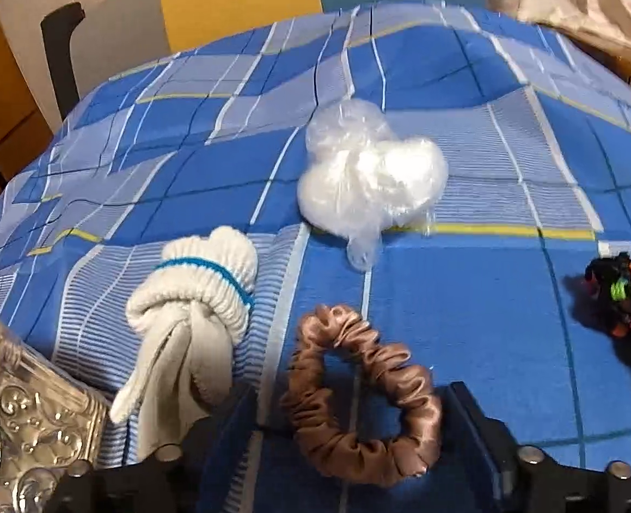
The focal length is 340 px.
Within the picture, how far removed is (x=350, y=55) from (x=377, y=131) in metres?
0.27

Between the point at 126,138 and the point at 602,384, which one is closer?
the point at 602,384

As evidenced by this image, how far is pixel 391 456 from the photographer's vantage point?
0.309 ft

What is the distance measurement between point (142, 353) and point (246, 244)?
0.230ft

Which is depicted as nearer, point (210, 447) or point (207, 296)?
point (210, 447)

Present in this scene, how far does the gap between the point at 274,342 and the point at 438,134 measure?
7.76 inches

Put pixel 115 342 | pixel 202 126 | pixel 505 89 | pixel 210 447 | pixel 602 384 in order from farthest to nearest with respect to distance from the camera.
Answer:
pixel 202 126
pixel 505 89
pixel 115 342
pixel 602 384
pixel 210 447

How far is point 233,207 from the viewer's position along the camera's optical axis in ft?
0.71

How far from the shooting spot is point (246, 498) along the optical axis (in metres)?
0.10

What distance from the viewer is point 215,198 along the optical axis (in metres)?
0.23

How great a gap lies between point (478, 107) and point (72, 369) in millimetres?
362

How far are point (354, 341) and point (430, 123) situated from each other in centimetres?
20.6

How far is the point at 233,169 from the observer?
10.03 inches

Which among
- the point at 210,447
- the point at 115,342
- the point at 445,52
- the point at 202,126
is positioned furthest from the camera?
the point at 202,126

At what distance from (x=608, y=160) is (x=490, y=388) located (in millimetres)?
196

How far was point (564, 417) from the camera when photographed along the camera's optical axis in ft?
0.30

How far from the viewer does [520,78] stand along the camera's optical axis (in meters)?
0.22

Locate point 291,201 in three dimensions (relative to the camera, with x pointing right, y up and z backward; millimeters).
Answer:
(-15, 34, -205)

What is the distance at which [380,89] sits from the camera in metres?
0.32

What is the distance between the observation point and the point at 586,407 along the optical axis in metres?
0.09

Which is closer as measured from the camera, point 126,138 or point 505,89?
point 505,89

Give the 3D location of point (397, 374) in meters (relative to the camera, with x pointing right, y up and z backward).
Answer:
(0.029, -0.042, -0.111)

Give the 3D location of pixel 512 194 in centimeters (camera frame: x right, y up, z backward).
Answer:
(11.8, 4.1, -17.7)
